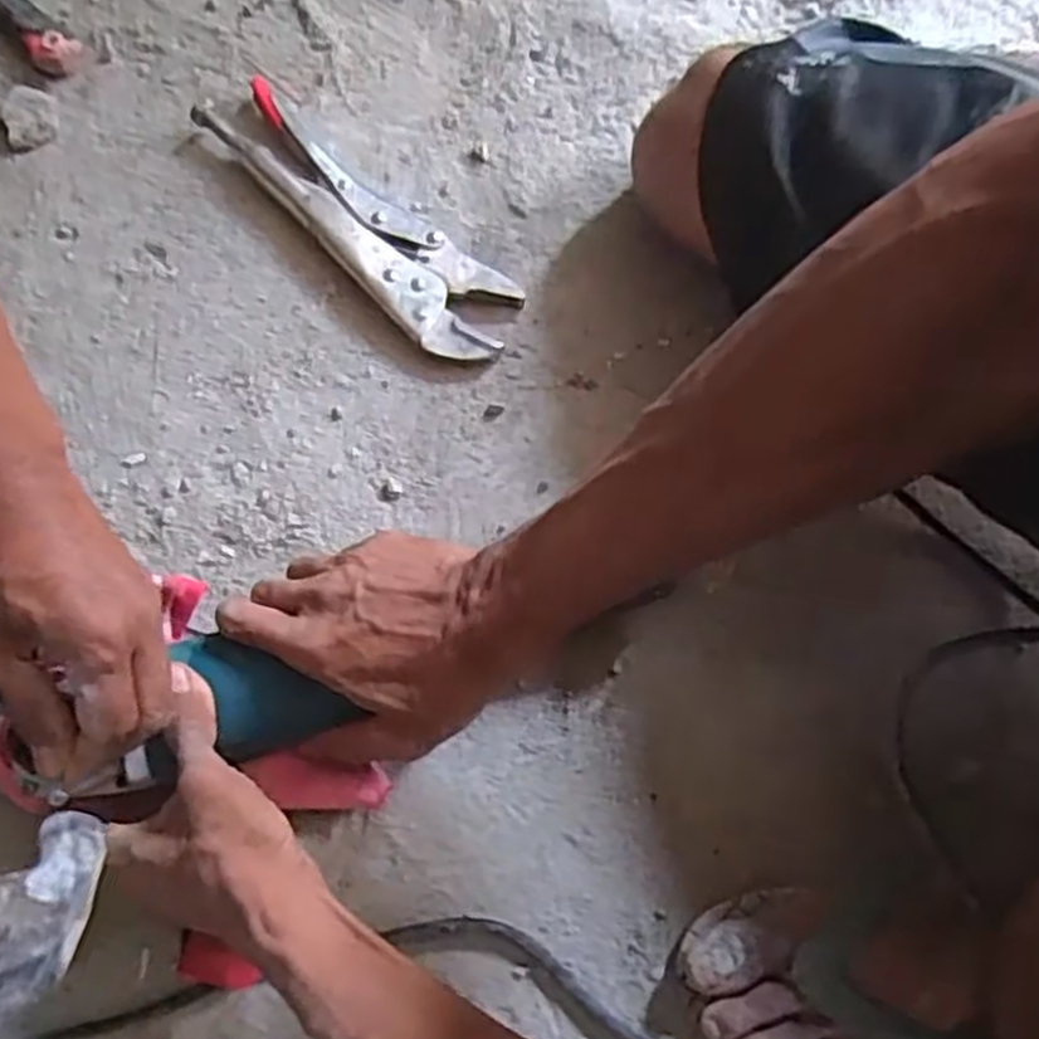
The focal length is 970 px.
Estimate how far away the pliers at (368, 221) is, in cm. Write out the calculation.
Edges: (195, 107), (500, 355)
Physical size across the view ≈ 22.9 cm
Size in pixels = √((500 − 195)² + (355 − 107)²) = 393 px
Distance = focal length × physical size / size in pixels = 970 × 22.9 / 393 = 56.5 cm
